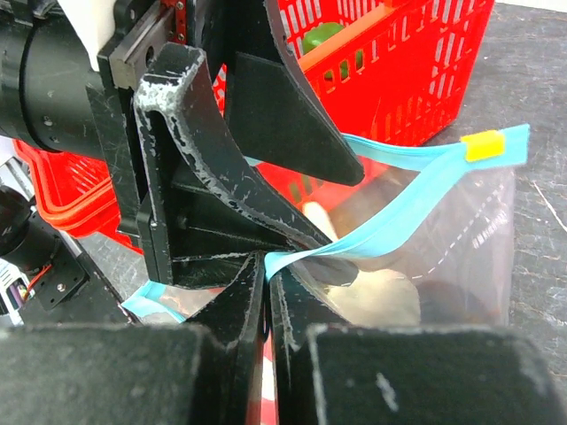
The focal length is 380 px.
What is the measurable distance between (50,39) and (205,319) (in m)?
0.11

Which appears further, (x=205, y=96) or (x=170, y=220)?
(x=170, y=220)

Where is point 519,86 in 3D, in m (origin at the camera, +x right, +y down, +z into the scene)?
(0.304, -0.163, 0.500)

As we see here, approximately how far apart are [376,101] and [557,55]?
339 millimetres

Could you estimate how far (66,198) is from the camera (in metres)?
0.27

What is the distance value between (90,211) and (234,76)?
140 mm

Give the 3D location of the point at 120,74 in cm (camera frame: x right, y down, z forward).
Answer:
(-4.3, -3.6, 9.9)

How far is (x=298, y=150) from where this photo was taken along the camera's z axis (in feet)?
0.64

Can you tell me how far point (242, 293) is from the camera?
0.10 meters

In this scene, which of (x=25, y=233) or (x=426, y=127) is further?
(x=25, y=233)

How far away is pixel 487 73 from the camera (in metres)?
0.53

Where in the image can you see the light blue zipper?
[393,199]

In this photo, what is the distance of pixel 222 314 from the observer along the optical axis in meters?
0.08

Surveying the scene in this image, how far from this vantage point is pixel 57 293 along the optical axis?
1.669 ft

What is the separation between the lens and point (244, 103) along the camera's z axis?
0.591 feet

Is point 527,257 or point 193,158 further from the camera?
point 527,257

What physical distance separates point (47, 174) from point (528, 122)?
0.51m

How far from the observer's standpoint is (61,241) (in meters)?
0.56
